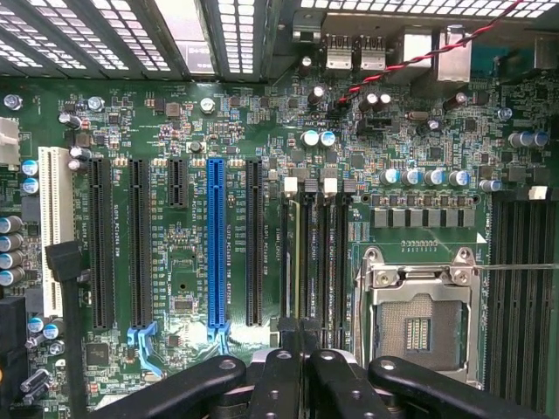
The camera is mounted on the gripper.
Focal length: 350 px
The distance from the empty processor socket at [424, 318] to the ram at [295, 252] is 86 millimeters.
The distance from the spot at [531, 287] to the motherboard at [174, 113] is 231 millimeters.
The distance from the spot at [255, 160] to the spot at [339, 162] is 48 millimeters.
